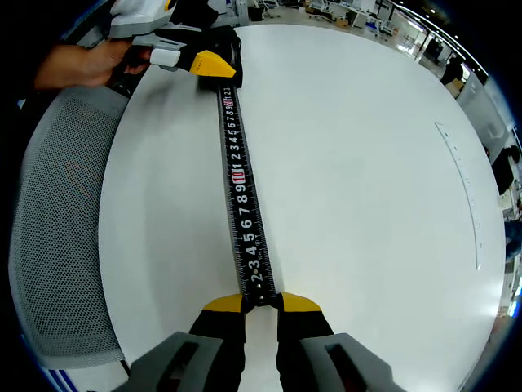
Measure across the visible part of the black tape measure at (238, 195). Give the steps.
Actual size ≈ 2.1 cm
Edge pixels: (227, 198), (255, 193)
Size in the image = √((255 − 227)² + (198 − 193)²) = 28 px
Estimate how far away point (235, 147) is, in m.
0.136
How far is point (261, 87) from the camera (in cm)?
17.8
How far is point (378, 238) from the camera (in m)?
0.132
